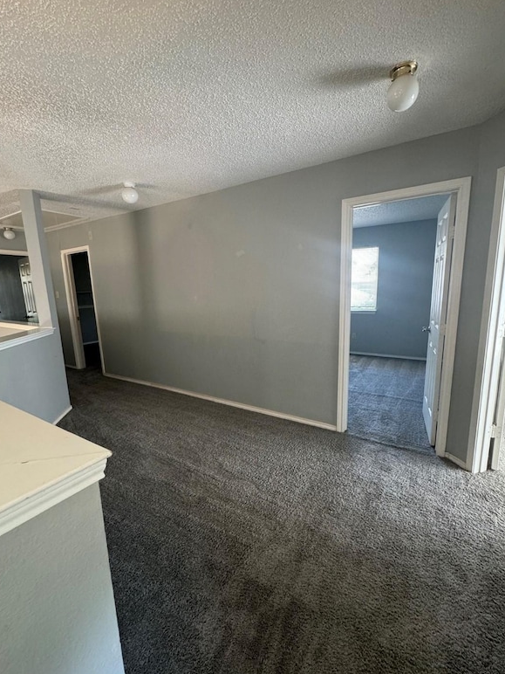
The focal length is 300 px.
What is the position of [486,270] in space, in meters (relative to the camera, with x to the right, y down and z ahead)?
(1.56, -0.44, 2.04)

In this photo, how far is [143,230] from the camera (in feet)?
13.0

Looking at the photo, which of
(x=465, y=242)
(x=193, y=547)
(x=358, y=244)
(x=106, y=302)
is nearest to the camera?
(x=193, y=547)

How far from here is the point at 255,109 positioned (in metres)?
1.80

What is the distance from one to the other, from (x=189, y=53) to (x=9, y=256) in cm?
589

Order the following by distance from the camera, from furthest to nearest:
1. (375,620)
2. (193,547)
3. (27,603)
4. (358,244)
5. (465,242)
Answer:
1. (358,244)
2. (465,242)
3. (193,547)
4. (375,620)
5. (27,603)

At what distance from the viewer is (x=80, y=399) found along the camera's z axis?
391 cm

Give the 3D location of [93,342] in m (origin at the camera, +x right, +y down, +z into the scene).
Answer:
(-3.43, 0.12, 6.56)

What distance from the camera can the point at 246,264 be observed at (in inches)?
127

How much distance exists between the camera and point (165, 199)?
3552 millimetres

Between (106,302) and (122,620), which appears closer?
(122,620)

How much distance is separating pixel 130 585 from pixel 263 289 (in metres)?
2.50

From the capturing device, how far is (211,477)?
2260 millimetres

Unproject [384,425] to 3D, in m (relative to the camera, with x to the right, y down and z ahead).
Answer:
(1.28, 0.86, 2.94)

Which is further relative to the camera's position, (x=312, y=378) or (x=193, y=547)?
(x=312, y=378)

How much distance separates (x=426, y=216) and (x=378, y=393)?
2892 millimetres

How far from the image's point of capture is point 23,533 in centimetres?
65

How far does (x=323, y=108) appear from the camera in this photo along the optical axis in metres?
1.81

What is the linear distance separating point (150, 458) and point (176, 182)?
8.44 ft

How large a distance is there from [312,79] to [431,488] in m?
2.56

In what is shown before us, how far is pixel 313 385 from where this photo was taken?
299 centimetres

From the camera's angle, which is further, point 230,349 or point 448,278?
point 230,349

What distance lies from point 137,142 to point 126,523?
2.53m
